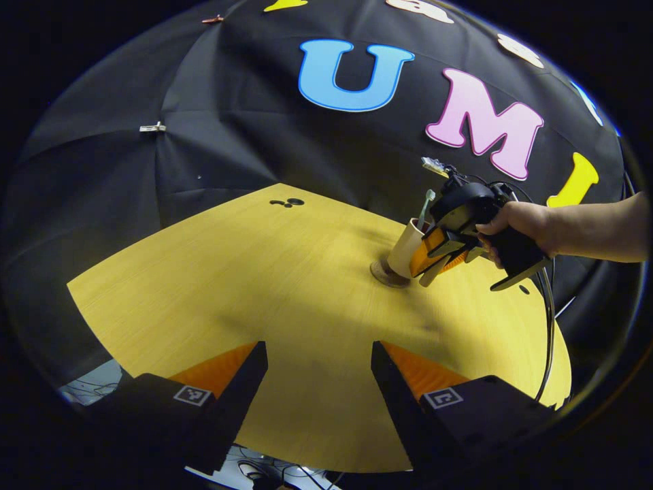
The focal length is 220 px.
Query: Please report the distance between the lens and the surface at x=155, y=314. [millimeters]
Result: Approx. 198 mm
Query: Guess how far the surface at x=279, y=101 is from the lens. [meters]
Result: Approx. 0.522 m
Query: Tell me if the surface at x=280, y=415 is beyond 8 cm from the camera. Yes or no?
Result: Yes
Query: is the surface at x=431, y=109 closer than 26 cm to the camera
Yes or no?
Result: No
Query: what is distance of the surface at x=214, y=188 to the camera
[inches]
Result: Approx. 26.0 in
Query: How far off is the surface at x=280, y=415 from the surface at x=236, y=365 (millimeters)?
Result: Approx. 110 mm
